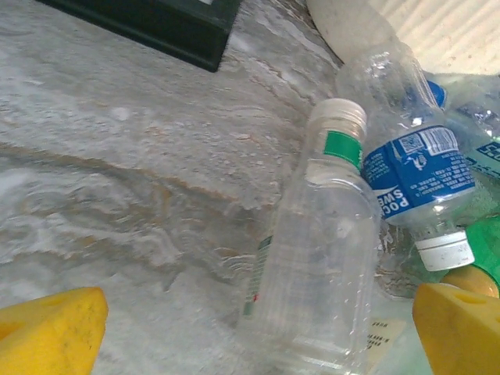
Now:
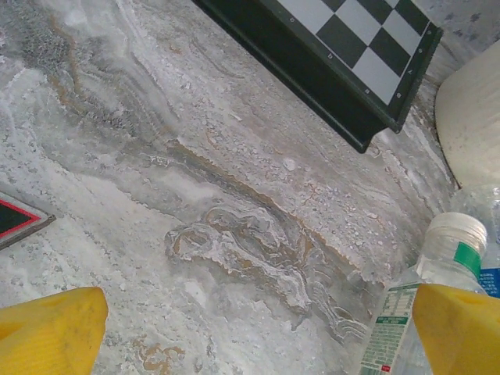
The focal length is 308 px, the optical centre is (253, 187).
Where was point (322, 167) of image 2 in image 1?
[165, 104]
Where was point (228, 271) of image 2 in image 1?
[66, 256]
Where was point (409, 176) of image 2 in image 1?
[285, 78]
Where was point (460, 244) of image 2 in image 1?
[332, 133]
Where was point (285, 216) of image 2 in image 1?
[127, 172]
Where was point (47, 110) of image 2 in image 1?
out of view
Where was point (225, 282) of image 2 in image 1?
[65, 269]
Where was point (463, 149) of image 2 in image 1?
[338, 27]
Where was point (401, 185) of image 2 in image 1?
[276, 91]
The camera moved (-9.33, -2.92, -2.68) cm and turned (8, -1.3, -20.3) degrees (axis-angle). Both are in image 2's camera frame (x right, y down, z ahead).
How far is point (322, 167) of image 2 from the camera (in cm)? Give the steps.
Match in image 1: (165, 104)
Lens distortion: small
With the camera's turn undone = (165, 104) rotated by (-8, 1.3, 20.3) degrees = (201, 125)
Parallax in x = 201 − 322 = -121 px
Pixels from centre = 201 − 253 = -52 px
Depth = (focal length × move right − pixels from centre × move ahead) ÷ parallax = (308 × (-9.33) − (-52) × (-2.68)) ÷ (-121) = (-2873.64 − 139.36) ÷ (-121) = -3013 ÷ (-121) = 24.9 cm
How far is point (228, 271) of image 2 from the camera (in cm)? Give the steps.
Match in image 1: (66, 256)
Lens distortion: small
With the camera's turn undone = (66, 256) rotated by (-8, 1.3, 20.3) degrees = (51, 230)
Parallax in x = 51 − 228 = -177 px
Pixels from centre = 51 − 253 = -202 px
Depth = (focal length × move right − pixels from centre × move ahead) ÷ parallax = (308 × (-9.33) − (-202) × (-2.68)) ÷ (-177) = (-2873.64 − 541.36) ÷ (-177) = -3415 ÷ (-177) = 19.3 cm
